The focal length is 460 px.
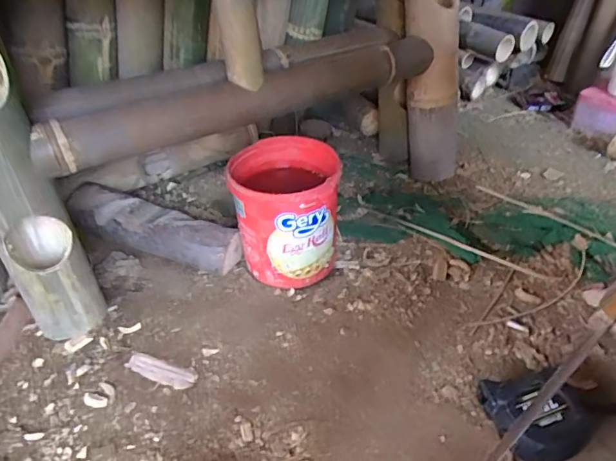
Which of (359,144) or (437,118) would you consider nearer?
(437,118)

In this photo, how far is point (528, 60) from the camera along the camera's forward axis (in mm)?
1230

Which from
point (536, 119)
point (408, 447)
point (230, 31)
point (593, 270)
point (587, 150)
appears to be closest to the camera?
point (408, 447)

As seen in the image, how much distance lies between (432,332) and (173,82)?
448 mm

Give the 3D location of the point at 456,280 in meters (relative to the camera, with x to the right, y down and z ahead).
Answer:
(0.205, 0.069, 0.635)

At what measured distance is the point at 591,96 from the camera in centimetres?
95.8

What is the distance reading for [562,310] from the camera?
591 millimetres

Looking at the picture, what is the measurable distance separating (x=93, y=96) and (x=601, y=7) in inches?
44.65

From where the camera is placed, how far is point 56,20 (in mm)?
623

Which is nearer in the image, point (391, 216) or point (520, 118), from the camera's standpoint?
point (391, 216)

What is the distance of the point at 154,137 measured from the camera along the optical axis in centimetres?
53.6

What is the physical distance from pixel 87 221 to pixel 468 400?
56.6cm

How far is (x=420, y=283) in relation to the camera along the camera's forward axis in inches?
24.94

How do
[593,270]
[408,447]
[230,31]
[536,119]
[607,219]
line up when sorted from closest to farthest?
[408,447]
[230,31]
[593,270]
[607,219]
[536,119]

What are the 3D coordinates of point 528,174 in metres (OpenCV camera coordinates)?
(0.410, -0.105, 0.854)

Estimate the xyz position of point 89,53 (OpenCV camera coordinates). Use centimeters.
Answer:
(-32.6, -26.4, 68.4)

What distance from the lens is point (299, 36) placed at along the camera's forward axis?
888mm

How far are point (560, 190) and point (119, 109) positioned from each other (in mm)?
728

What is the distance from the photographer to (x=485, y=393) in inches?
18.31

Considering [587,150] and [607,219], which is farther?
[587,150]

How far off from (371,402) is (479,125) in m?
0.758

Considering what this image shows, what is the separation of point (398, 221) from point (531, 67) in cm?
80.2

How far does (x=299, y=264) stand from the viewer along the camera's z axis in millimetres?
595
